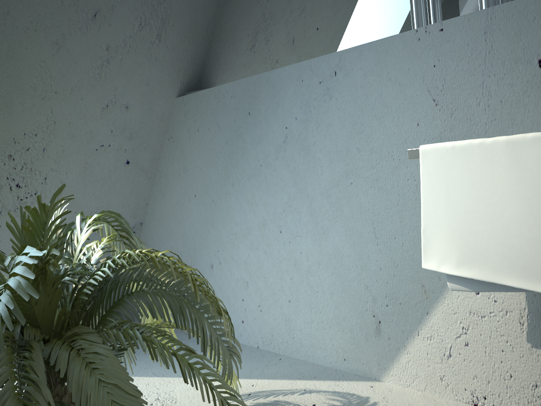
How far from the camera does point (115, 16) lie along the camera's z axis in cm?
185

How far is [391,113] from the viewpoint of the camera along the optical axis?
5.11 ft

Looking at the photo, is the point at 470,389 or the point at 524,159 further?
the point at 470,389

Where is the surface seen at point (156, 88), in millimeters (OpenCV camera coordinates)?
(-533, -536, 2194)

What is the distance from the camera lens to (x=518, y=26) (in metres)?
1.27

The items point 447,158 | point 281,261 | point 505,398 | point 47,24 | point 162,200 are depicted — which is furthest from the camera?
point 162,200

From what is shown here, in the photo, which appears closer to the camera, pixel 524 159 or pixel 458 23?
pixel 524 159

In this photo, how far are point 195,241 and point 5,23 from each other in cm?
125

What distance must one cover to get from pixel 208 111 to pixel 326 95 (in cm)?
67

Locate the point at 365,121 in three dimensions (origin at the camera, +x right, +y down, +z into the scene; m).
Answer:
(0.33, -0.28, 1.63)

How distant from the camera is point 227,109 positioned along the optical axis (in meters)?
2.08

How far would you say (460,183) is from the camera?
1.24 m

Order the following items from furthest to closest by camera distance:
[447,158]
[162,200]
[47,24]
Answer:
[162,200] → [47,24] → [447,158]

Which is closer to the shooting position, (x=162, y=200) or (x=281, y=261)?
(x=281, y=261)

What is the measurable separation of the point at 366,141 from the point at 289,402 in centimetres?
98

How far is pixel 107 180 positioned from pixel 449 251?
168cm

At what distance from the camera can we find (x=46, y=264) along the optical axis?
1102 mm

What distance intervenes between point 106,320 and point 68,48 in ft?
3.64

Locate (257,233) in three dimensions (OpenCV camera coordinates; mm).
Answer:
(-58, 138, 2085)

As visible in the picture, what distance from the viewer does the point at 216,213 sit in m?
2.25

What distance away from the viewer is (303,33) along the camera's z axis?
6.18 ft

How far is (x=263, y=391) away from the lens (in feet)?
5.92

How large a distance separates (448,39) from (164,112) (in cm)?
140
